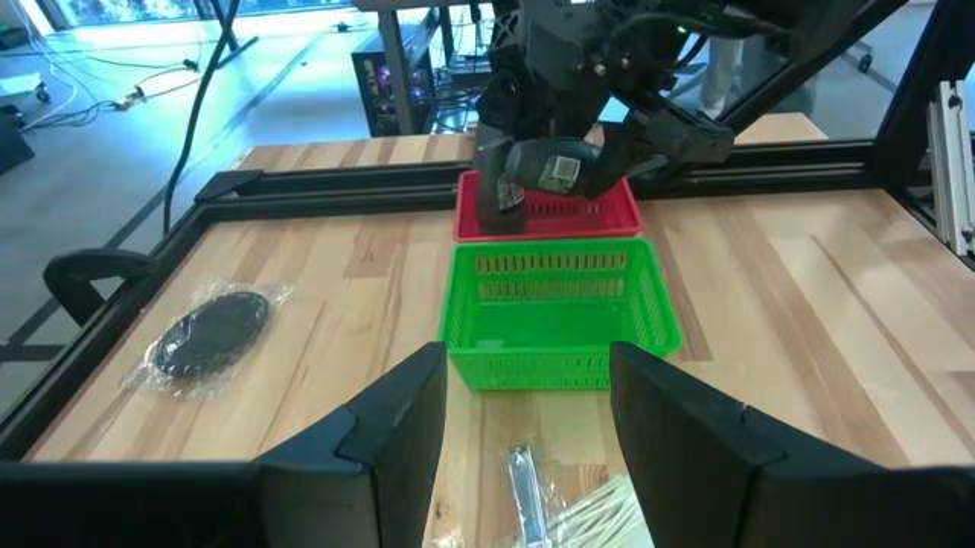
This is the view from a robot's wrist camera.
Want the black disc near column 204, row 343 closer to the image centre? Push it from which side, right or left?
Answer:
left
For someone standing behind the camera and looking the same way, is the black disc near column 204, row 343 to their right or left?
Answer:
left
